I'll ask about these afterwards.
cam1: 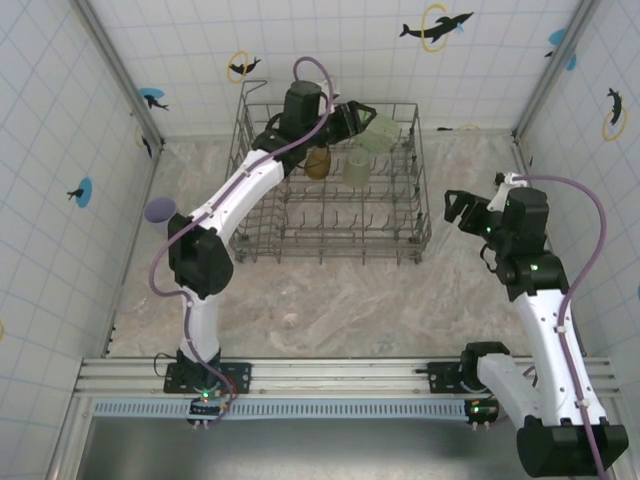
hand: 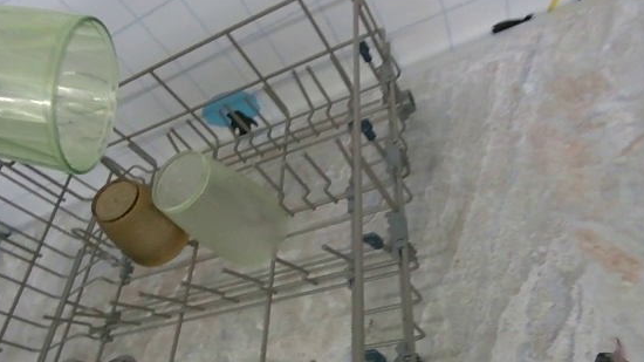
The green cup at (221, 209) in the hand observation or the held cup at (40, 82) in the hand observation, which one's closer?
the held cup
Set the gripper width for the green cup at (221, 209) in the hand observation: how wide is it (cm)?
7.2 centimetres
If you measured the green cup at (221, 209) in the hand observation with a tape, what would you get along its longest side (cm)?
13.3 centimetres
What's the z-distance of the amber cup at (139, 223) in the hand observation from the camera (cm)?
43.5 centimetres
